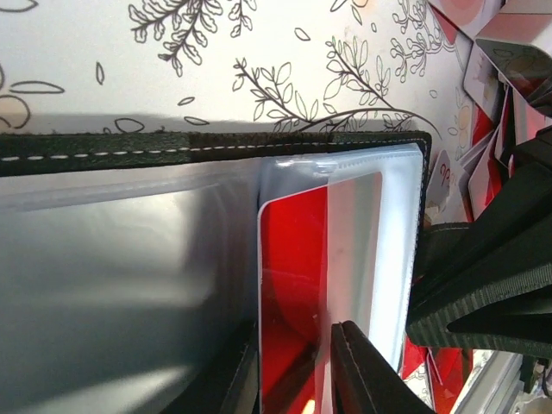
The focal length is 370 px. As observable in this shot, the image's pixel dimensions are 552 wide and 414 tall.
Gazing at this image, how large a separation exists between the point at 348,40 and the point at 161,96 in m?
0.060

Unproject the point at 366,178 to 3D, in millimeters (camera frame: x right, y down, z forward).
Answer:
(27, -9, 110)

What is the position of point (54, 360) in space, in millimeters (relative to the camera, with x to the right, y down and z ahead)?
(-40, 27, 68)

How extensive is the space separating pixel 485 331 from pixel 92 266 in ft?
0.450

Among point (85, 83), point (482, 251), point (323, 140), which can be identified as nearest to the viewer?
point (85, 83)

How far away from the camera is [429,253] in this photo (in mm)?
157

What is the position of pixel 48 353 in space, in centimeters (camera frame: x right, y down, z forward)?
(-4.0, 2.6, 6.7)

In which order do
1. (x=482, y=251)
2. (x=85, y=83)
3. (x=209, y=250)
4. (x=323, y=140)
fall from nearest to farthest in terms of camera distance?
(x=85, y=83) → (x=209, y=250) → (x=323, y=140) → (x=482, y=251)

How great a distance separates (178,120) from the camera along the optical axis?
0.248 ft

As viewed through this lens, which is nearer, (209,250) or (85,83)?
(85,83)

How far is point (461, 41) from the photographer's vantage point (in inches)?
6.04

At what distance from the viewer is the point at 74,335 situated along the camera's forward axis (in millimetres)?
70

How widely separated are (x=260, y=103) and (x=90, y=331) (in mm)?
60

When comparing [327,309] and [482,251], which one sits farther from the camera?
[482,251]

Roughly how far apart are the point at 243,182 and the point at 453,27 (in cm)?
11.8

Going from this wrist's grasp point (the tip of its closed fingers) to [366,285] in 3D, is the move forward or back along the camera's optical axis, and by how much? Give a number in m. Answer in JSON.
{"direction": "forward", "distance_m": 0.026}

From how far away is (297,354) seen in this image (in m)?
0.100

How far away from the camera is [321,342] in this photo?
0.349 ft

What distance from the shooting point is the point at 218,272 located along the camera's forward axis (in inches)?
3.46

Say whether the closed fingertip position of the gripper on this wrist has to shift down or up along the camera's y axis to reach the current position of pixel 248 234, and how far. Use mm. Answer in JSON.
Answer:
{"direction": "up", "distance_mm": 28}

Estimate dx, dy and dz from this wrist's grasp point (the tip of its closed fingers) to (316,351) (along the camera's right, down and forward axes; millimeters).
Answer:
(6, 7, 10)

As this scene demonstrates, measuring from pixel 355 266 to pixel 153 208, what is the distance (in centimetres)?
6.6

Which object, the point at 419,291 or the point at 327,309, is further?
the point at 419,291

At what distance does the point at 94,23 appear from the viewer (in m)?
0.062

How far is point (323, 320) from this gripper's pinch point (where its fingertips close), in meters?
0.014

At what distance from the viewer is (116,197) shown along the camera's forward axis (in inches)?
2.76

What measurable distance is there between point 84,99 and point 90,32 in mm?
11
